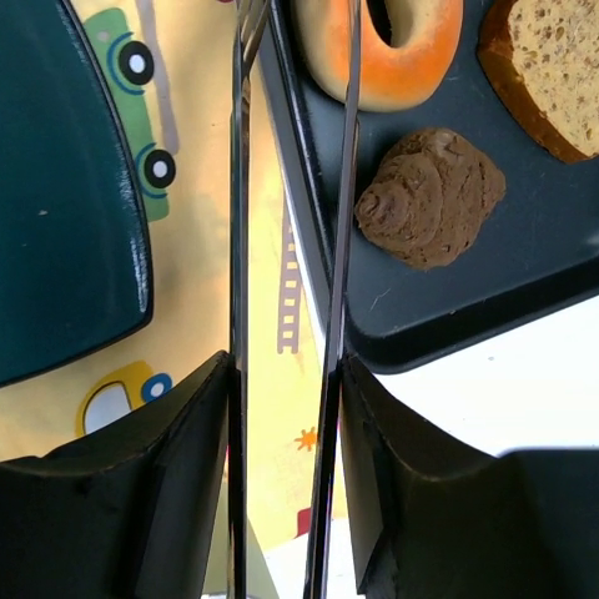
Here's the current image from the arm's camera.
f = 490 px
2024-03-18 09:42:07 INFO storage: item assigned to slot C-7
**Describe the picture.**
A gripper reaches over a yellow surface printed with cartoon vehicles, with a dark teal dish on the left and a dark tray holding a bagel, a bread slice and a brown swirled lump on the right.

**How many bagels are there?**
One

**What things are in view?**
A bagel, a slice of bread, a brown swirled lump, a dark tray, a dark teal dish, a patterned yellow cloth or mat, and the gripper's fingers.

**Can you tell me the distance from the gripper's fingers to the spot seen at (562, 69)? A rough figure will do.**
Approximately 24 centimeters.

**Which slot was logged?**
C-7

